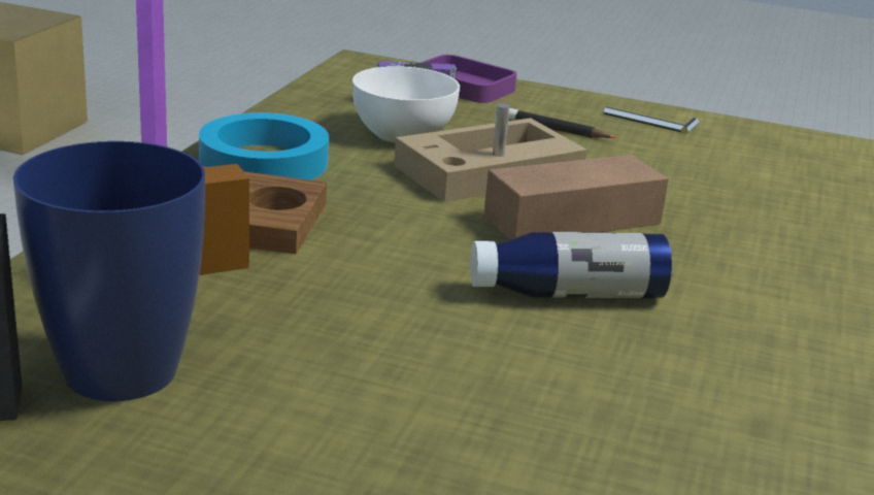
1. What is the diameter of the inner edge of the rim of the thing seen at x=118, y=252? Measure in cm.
Around 9 cm.
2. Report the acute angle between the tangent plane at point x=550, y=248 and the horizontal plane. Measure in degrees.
Around 33 degrees.
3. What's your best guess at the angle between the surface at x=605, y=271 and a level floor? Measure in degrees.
Around 75 degrees.
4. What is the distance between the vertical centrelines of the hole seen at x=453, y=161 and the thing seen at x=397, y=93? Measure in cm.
Around 13 cm.
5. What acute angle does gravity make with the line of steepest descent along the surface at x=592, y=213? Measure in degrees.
Around 0 degrees.
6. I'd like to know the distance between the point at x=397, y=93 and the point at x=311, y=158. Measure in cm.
Around 17 cm.
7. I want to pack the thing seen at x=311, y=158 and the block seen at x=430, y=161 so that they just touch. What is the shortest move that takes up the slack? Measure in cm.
Around 6 cm.
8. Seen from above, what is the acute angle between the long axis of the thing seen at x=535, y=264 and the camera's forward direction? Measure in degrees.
Around 81 degrees.
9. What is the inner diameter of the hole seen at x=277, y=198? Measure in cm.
Around 4 cm.
